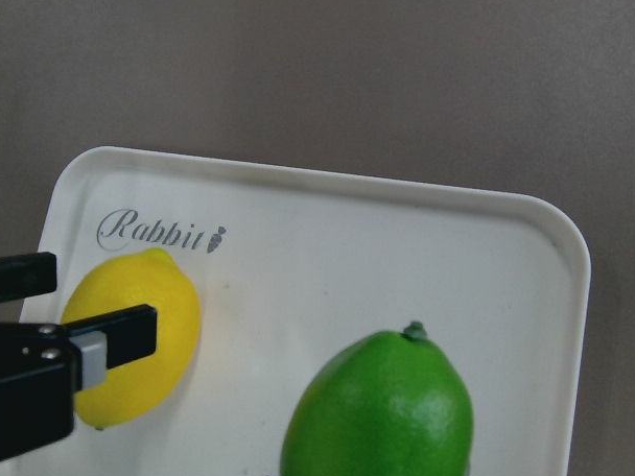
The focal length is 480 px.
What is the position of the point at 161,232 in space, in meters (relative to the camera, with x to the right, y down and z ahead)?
(-0.095, -0.003, 0.294)

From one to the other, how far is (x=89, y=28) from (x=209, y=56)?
10.0 cm

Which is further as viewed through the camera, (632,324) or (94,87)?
(94,87)

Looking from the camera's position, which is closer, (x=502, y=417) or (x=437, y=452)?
(x=437, y=452)

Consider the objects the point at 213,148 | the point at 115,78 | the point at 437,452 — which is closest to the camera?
the point at 437,452

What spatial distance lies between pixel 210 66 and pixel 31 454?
0.262m

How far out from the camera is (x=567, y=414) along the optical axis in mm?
216

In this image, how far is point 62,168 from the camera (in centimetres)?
32.3

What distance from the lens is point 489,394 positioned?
23.1cm

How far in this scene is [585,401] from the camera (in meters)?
0.221

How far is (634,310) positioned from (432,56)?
0.541 feet

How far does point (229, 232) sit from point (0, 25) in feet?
0.834

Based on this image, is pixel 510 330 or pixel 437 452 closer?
pixel 437 452

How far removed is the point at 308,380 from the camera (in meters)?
0.256

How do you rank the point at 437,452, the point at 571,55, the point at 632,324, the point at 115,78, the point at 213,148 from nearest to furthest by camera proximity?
the point at 437,452 < the point at 632,324 < the point at 571,55 < the point at 213,148 < the point at 115,78

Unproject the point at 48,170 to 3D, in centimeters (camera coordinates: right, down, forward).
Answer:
(-18.0, -4.5, 32.6)

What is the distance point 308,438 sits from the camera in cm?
13.4

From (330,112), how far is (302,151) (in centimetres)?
2.8

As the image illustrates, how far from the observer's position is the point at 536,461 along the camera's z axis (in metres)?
0.221

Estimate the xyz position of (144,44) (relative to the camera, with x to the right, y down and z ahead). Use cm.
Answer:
(-11.5, -12.9, 32.3)

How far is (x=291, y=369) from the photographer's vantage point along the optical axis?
10.19 inches

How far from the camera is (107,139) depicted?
0.318m

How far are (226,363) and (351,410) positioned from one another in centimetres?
15.7
